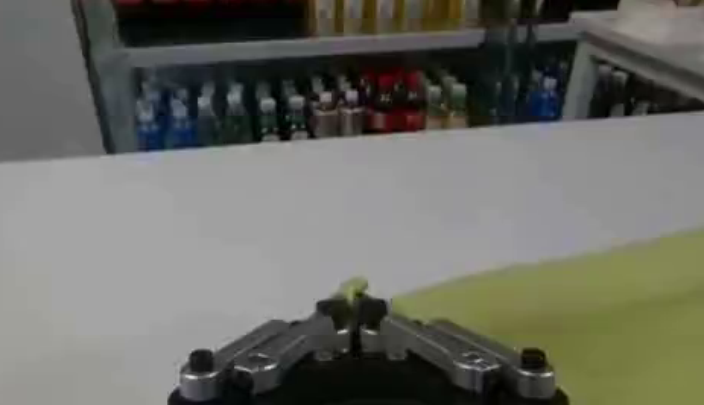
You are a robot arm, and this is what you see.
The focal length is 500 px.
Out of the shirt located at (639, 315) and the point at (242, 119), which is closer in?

shirt located at (639, 315)

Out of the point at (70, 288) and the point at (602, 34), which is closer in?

point at (70, 288)

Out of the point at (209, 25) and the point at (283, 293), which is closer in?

point at (283, 293)

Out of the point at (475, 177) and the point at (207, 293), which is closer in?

point at (207, 293)

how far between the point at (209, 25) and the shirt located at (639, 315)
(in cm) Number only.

107.2

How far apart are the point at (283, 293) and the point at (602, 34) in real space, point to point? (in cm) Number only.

99.2

